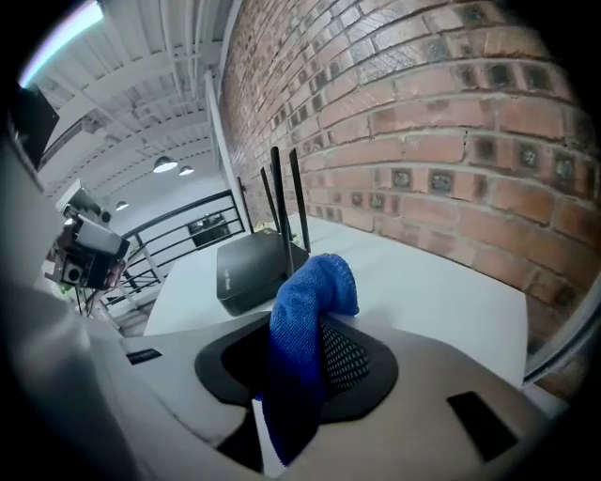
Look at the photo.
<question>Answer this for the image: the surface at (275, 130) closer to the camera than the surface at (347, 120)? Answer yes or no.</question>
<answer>no</answer>
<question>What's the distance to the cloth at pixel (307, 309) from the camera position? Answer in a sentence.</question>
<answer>The depth is 0.093m.</answer>
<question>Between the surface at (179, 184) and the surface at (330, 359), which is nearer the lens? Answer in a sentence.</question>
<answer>Pretty sure it's the surface at (330, 359).</answer>
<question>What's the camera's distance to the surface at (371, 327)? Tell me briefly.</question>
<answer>About 0.070m from the camera.</answer>
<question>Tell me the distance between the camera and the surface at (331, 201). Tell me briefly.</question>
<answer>About 0.477m from the camera.</answer>
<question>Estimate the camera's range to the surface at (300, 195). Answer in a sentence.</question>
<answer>The camera is 0.248m from the surface at (300, 195).</answer>
